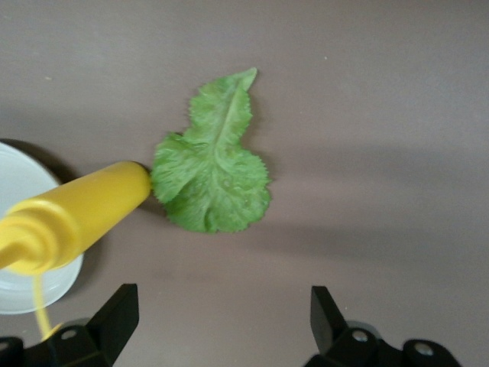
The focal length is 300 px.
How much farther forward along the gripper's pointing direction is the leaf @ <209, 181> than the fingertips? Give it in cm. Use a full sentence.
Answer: Along the gripper's pointing direction, the leaf @ <209, 181> lies ahead of the fingertips by 13.7cm.
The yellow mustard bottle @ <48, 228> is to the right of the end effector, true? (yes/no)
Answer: no
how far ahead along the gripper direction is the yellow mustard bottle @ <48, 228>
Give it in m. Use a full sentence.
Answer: Along the gripper's pointing direction, the yellow mustard bottle @ <48, 228> lies ahead of the fingertips by 0.006m.
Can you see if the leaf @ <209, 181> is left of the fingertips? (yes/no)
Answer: yes
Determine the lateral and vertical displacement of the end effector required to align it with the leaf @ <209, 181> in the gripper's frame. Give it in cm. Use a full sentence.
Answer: To center the leaf @ <209, 181> on the tool axis, the gripper moves 2.4cm left and 4.7cm up.
